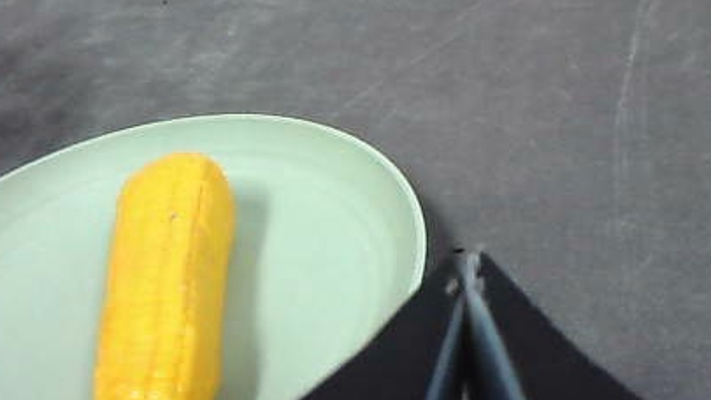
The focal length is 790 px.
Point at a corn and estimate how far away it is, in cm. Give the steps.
Position in the image: (164, 292)
Edge pixels: (105, 285), (225, 297)
Size in the image = √((225 - 105)² + (297 - 285)²) = 121 px
Real size ≈ 3.9 cm
Distance from the camera = focal length × real size / size in the image = 790 × 3.9 / 121 = 25.5 cm
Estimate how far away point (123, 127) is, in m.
0.414
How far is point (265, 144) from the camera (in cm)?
35.8
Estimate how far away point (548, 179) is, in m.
0.350
